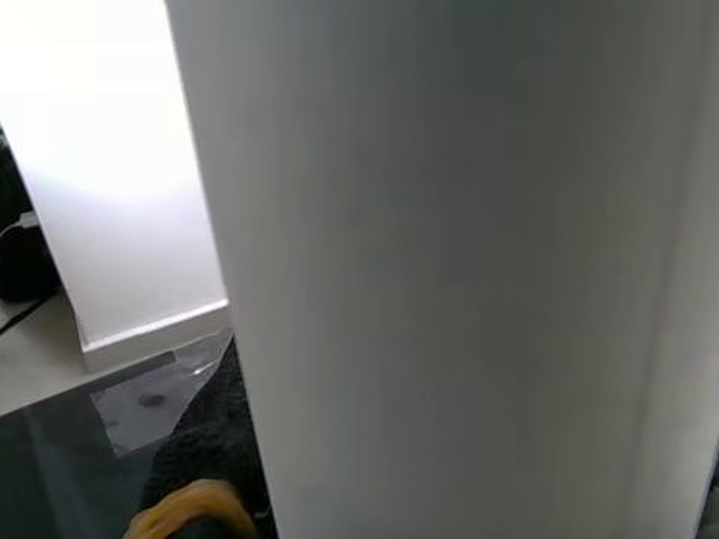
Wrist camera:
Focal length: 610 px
**Question:** In terms of distance from the camera, does pixel (607,399) exceed pixel (74,458)? (Y/N)
**Answer:** N.

**Question:** What's the depth of the leg @ (461,246) in this frame in centimeters?
**Answer:** About 5.2 cm.

**Question:** How far is pixel (675,264) from me, looking through this camera in centimeters?
**Answer:** About 5.2 cm.

**Question:** How far off is pixel (524,215) from whoever took this picture in centimeters?
**Answer:** About 5.1 cm.

